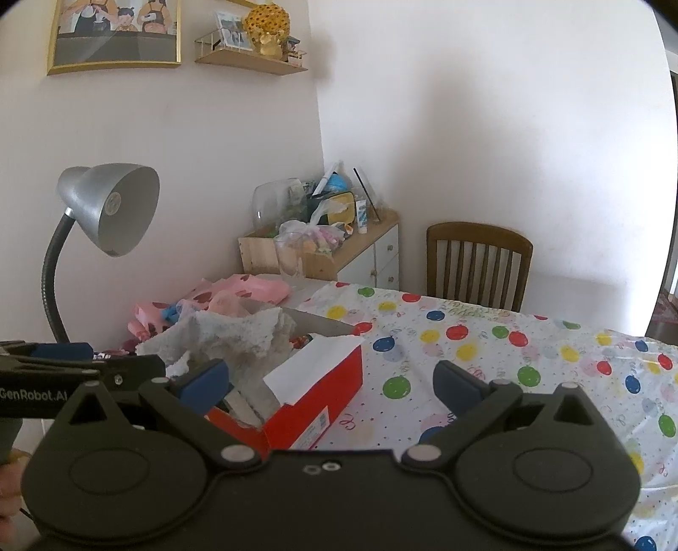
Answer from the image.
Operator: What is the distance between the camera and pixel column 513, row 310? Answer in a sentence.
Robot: Along the camera's viewing axis, pixel column 513, row 310 is 110.2 cm out.
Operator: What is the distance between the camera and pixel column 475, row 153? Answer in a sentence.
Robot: Along the camera's viewing axis, pixel column 475, row 153 is 104.3 cm out.
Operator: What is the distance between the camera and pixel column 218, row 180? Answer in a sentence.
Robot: Along the camera's viewing axis, pixel column 218, row 180 is 85.6 cm out.
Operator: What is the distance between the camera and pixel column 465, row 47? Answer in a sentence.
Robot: Along the camera's viewing axis, pixel column 465, row 47 is 85.8 cm out.
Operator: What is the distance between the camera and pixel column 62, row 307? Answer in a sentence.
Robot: Along the camera's viewing axis, pixel column 62, row 307 is 49.6 cm out.
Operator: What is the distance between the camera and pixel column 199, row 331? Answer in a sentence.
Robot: Along the camera's viewing axis, pixel column 199, row 331 is 41.1 cm out.
